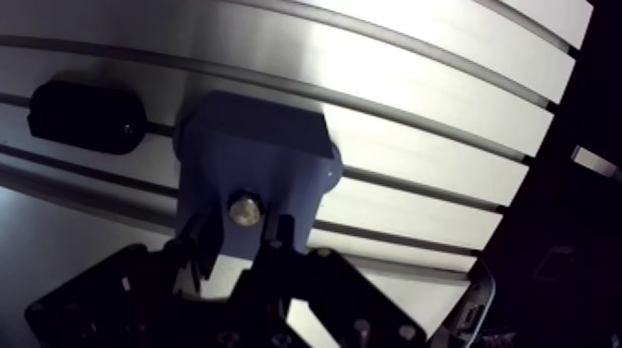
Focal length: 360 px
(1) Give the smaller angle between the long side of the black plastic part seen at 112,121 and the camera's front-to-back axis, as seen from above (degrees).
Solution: 70 deg
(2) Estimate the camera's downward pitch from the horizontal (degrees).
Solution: 62 deg
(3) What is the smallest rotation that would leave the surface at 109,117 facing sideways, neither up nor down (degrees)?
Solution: 80 deg
